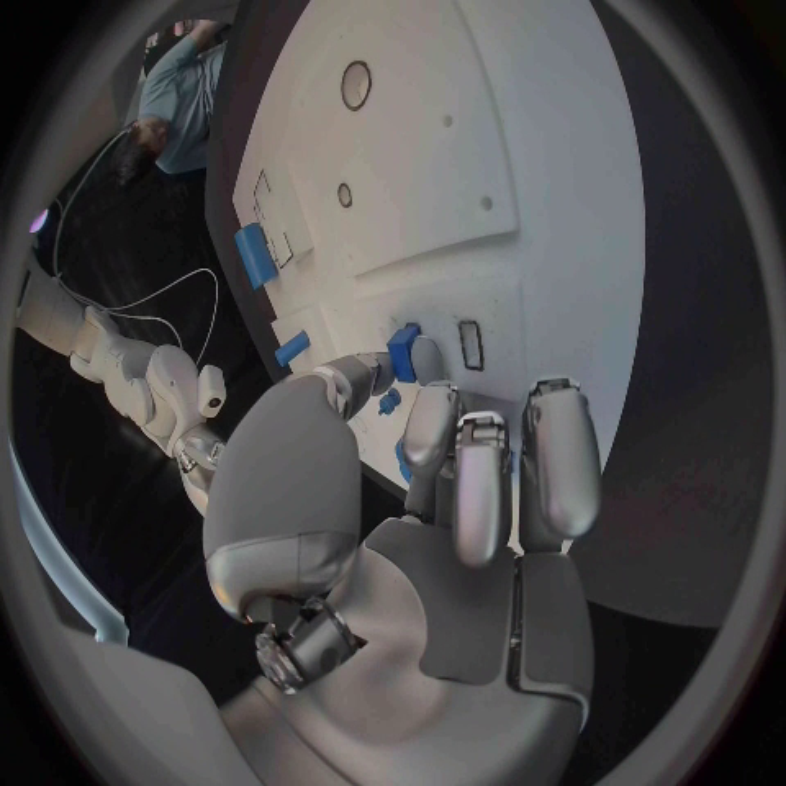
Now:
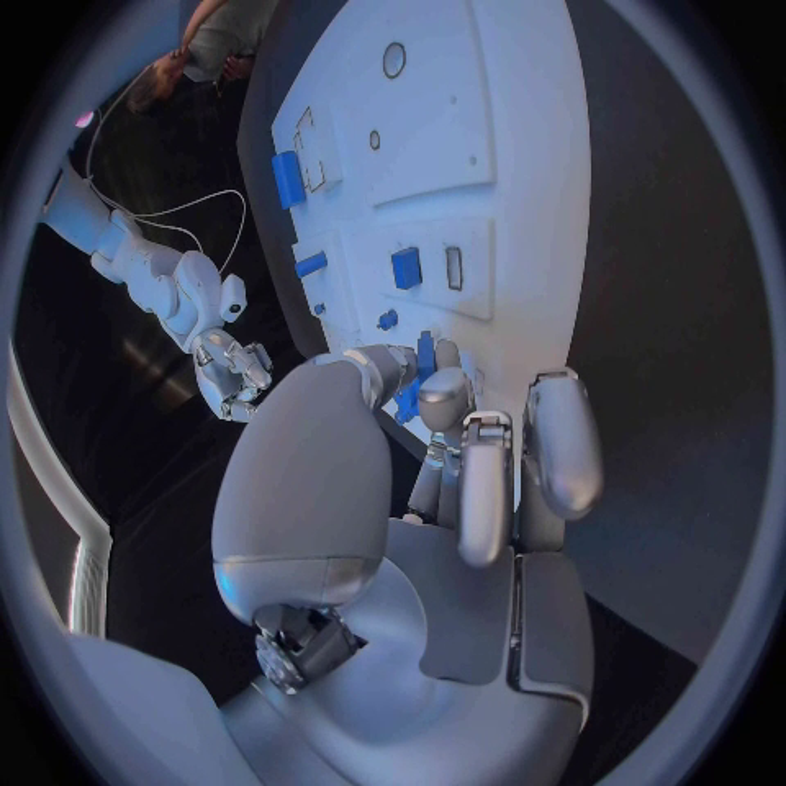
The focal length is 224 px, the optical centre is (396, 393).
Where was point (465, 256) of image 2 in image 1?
[485, 330]
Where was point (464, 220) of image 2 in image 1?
[480, 285]
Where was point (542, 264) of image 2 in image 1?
[586, 328]
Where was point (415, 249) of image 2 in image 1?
[415, 325]
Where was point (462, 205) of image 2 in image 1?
[473, 264]
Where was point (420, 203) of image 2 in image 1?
[414, 267]
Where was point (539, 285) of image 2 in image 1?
[582, 353]
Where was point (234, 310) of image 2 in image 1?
[214, 404]
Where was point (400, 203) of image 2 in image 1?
[388, 270]
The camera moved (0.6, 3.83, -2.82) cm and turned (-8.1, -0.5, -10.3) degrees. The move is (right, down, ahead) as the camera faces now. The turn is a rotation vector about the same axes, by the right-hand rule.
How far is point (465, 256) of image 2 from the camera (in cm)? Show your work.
In image 1: (485, 330)
Lens distortion: too large to triangulate
Depth ≈ 12.5 cm
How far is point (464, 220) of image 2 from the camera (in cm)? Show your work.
In image 1: (480, 285)
Lens distortion: too large to triangulate
Depth ≈ 11.4 cm
